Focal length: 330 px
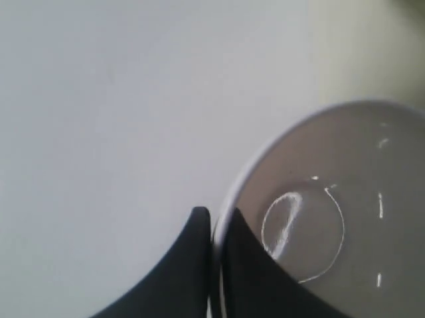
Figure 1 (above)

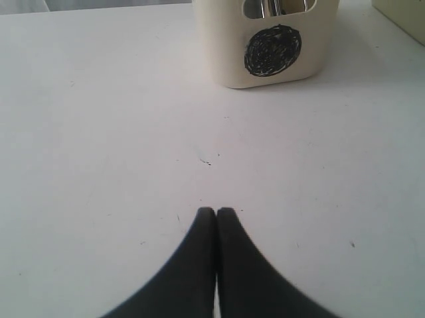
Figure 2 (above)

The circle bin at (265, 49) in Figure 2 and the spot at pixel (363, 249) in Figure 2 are 22.3 cm apart.
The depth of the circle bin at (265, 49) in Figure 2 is 35.9 cm.
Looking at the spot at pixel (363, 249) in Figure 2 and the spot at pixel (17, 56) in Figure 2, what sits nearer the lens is the spot at pixel (363, 249) in Figure 2.
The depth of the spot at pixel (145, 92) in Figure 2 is 42.7 cm.
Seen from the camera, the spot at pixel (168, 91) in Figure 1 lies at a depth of 33.7 cm.
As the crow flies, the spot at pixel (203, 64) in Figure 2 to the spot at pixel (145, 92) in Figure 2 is 9.9 cm.
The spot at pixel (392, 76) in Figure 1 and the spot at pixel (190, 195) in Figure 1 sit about 23.0 cm from each other.
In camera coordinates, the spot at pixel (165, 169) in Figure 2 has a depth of 31.5 cm.
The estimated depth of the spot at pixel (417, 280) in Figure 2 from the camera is 21.9 cm.
